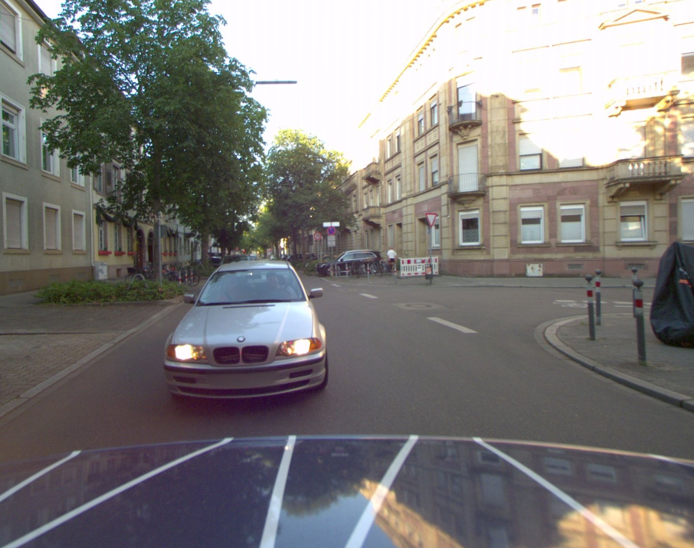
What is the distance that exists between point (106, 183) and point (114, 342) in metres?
18.3

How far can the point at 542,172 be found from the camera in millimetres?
18644

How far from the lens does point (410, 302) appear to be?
11.9m

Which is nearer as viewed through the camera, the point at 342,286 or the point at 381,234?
the point at 342,286

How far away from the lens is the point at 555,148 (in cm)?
1857

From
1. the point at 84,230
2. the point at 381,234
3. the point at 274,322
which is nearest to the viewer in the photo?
the point at 274,322

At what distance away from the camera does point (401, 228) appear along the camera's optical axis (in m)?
28.0

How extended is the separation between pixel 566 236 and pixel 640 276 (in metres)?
11.4

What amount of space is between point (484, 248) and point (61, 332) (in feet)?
58.5

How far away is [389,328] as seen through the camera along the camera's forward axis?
307 inches

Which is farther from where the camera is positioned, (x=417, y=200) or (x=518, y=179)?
(x=417, y=200)

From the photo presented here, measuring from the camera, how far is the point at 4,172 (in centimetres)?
1134

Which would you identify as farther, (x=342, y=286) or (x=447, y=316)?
(x=342, y=286)

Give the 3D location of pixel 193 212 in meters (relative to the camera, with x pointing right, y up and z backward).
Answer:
(-10.12, 4.00, -22.14)

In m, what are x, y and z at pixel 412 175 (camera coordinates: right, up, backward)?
(4.10, 6.57, -24.61)

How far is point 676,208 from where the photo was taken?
717 inches

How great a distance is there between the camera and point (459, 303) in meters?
11.7

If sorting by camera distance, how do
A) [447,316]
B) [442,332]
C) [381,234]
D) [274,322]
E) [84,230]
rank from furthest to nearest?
[381,234] → [84,230] → [447,316] → [442,332] → [274,322]

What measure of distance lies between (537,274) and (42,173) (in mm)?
23112

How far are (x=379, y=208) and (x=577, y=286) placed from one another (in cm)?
1587

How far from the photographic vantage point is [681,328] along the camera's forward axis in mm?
6047

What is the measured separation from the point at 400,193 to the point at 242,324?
2521 cm

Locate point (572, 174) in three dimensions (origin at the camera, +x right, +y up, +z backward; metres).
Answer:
(10.39, 4.71, -18.56)
